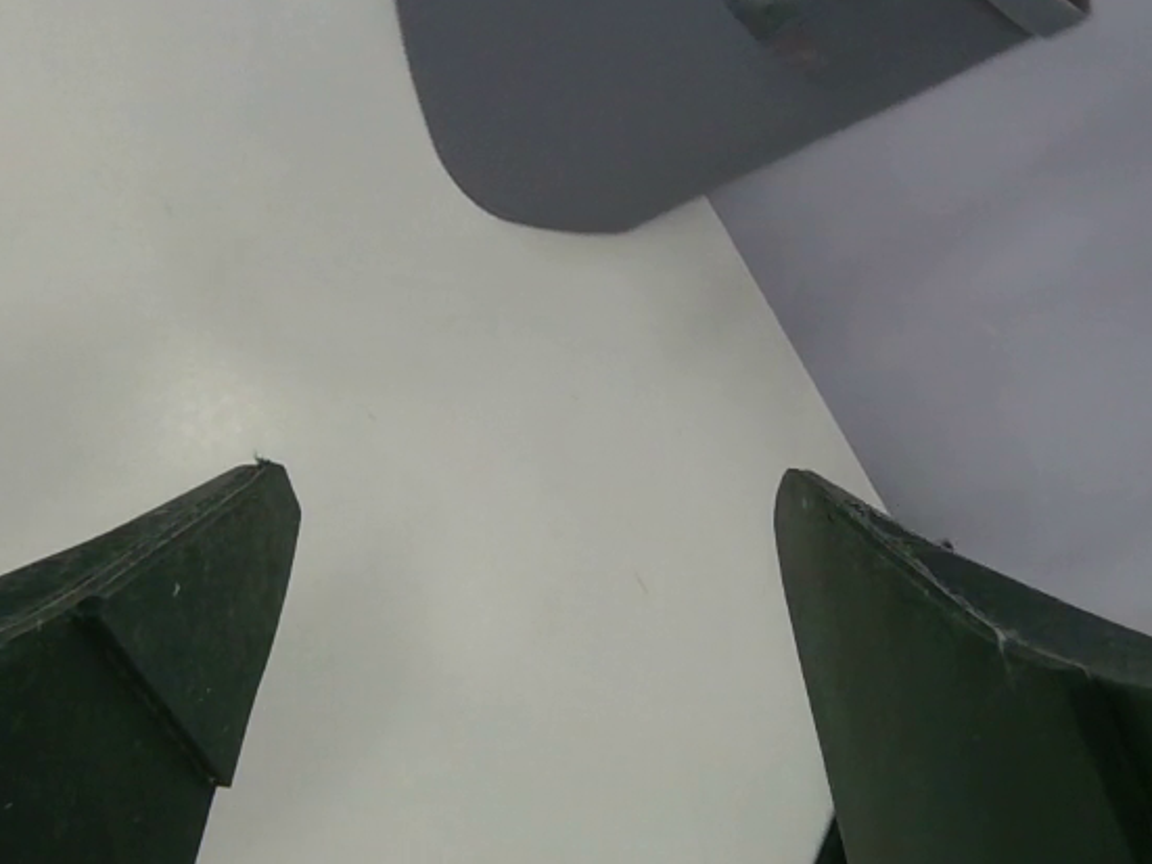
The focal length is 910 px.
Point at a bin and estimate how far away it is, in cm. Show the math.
Location: (617, 86)
Opposite edges: (406, 50), (1004, 50)
Apparent size = 1004 − 406 = 598 px
True size ≈ 31.9 cm
Distance = focal length × true size ÷ apparent size = 910 × 31.9 ÷ 598 = 48.5 cm
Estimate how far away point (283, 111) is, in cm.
46.8
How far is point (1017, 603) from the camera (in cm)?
8.8
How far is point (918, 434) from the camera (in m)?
0.789
